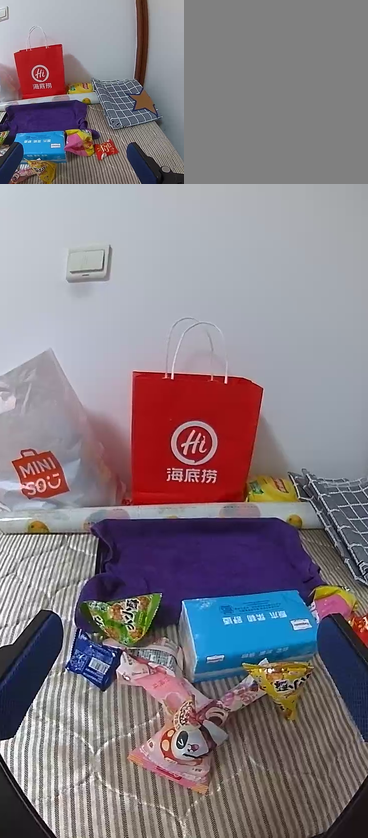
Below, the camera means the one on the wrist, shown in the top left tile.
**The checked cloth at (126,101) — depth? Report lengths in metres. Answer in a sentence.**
From the lens, the checked cloth at (126,101) is about 0.568 m away.

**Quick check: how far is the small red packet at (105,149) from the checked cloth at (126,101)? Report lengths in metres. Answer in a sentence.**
As the crow flies, the small red packet at (105,149) to the checked cloth at (126,101) is 0.293 m.

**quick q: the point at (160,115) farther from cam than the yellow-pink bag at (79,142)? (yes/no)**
yes

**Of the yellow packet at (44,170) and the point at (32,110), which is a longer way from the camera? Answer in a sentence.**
Seen from the camera, of the yellow packet at (44,170) and the point at (32,110) the further one is the point at (32,110).

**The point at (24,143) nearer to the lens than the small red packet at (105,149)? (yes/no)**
yes

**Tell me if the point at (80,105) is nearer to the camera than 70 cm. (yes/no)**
yes

